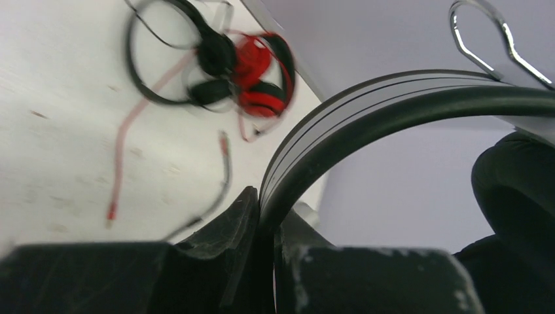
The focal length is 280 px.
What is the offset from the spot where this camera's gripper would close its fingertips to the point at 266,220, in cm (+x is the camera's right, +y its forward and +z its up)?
(0.2, -5.9, -0.2)

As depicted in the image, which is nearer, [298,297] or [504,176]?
[298,297]

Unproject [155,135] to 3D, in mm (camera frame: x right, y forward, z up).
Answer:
(-188, 439, 40)

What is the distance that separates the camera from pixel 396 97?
0.082m

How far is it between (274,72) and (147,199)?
0.380 metres

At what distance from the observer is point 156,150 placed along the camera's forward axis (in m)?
0.443

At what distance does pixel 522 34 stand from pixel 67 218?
72.1 centimetres

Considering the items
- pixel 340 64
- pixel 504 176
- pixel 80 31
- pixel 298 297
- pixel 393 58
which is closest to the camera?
pixel 298 297

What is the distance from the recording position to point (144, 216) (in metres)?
0.439

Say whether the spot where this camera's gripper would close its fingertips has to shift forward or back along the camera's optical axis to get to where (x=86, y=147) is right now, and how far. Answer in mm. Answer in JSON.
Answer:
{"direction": "forward", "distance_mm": 217}

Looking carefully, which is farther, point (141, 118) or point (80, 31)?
point (141, 118)

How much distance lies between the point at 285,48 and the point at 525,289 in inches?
22.73

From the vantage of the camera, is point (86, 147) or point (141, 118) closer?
point (86, 147)

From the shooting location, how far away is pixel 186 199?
0.497 m

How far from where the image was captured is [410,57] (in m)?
0.590

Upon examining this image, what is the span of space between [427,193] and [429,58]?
1.263 feet

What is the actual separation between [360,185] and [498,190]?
799 mm

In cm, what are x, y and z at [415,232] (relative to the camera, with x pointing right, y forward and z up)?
(37.9, 76.5, -19.6)

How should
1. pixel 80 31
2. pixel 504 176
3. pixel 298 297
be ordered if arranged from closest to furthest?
pixel 298 297 < pixel 504 176 < pixel 80 31

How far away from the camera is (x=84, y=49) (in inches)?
13.93

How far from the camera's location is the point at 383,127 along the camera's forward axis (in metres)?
0.077

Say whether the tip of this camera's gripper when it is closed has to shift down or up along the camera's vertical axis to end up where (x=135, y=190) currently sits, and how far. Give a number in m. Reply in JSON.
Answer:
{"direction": "down", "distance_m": 0.027}

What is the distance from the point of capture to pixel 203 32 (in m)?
0.455

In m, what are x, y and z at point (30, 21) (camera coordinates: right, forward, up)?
(-0.273, 0.311, 0.154)

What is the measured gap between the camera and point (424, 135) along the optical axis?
2.790ft

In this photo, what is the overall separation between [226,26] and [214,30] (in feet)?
0.246

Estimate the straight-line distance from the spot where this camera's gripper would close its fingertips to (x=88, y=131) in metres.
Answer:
0.329
